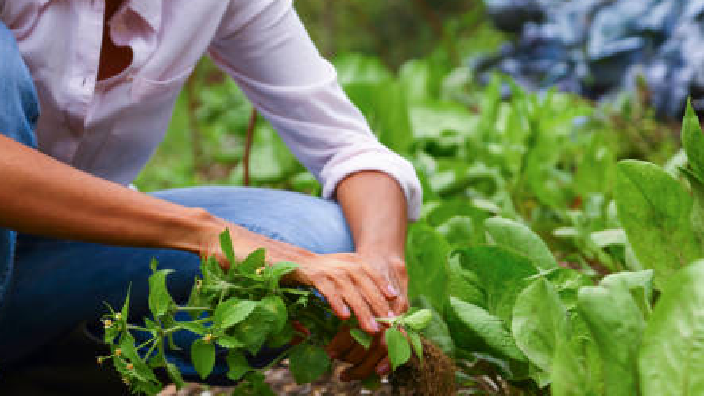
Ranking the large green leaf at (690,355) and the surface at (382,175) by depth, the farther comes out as the surface at (382,175).
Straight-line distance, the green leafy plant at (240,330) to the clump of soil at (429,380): 1.0 ft.
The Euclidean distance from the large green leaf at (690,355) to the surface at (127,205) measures 2.1 ft.
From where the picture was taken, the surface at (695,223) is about 5.6 ft away.
